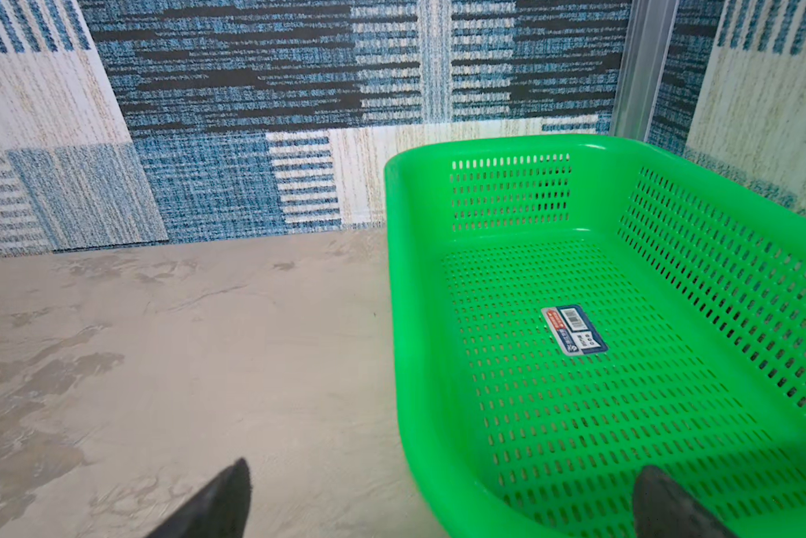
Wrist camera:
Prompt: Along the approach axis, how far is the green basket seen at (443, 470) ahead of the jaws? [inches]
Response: 0.8 inches

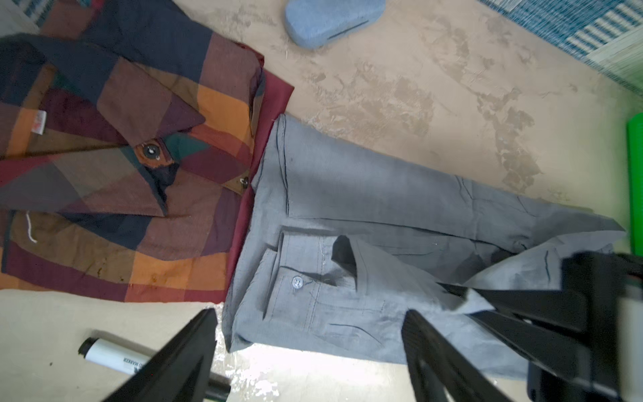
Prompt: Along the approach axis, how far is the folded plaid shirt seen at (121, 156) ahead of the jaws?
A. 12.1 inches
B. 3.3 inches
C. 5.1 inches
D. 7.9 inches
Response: C

